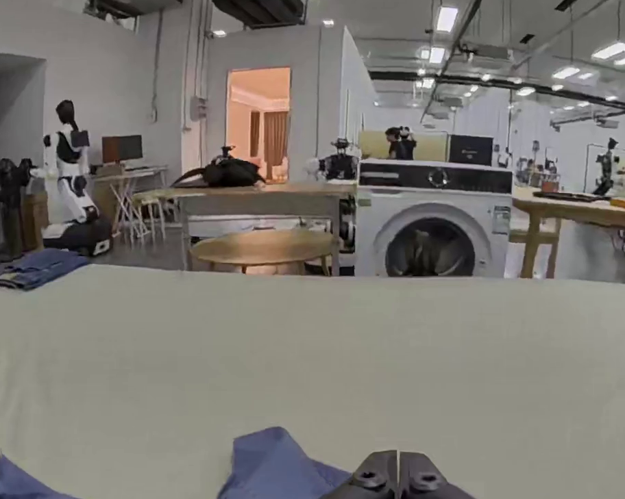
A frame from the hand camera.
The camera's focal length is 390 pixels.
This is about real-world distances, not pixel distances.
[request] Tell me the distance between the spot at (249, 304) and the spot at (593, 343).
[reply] 0.66m
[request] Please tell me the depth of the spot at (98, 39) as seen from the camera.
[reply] 4.74m
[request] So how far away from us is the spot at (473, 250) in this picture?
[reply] 1.37m
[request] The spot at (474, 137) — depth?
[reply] 7.40m
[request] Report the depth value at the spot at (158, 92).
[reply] 5.81m
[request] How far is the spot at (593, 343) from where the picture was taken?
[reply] 0.53m
